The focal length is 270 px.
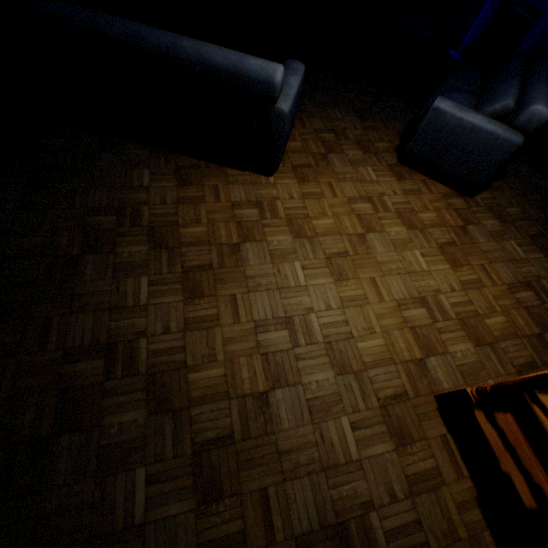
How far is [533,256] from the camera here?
2.95 m

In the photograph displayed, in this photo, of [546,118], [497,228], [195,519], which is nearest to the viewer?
[195,519]

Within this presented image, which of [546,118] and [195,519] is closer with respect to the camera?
[195,519]

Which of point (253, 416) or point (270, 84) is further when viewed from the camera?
point (270, 84)

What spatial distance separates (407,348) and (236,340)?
1.33m

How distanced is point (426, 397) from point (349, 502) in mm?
882

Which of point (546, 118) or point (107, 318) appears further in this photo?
point (546, 118)

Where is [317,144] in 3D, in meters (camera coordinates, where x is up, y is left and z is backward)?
(1.62, -0.54, -3.42)

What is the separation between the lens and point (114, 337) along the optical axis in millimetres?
1866

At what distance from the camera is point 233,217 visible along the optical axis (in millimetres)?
2590

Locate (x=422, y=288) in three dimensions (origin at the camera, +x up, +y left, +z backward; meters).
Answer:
(-0.14, -1.35, -2.49)

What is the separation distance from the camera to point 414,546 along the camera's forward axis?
1535 millimetres

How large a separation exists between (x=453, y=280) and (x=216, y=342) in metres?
2.25

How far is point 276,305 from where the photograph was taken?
2.18 m

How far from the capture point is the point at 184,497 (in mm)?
1493

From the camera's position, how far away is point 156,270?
85.7 inches

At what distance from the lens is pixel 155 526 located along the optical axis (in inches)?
55.8

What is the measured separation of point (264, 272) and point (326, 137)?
89.0 inches

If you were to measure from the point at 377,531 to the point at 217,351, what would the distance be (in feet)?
4.54

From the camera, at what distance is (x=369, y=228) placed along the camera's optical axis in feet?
9.16

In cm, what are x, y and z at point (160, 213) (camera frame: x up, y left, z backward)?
(55, 103, -248)

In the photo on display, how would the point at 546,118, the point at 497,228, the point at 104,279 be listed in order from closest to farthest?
the point at 104,279, the point at 546,118, the point at 497,228

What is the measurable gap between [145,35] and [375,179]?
8.37 feet
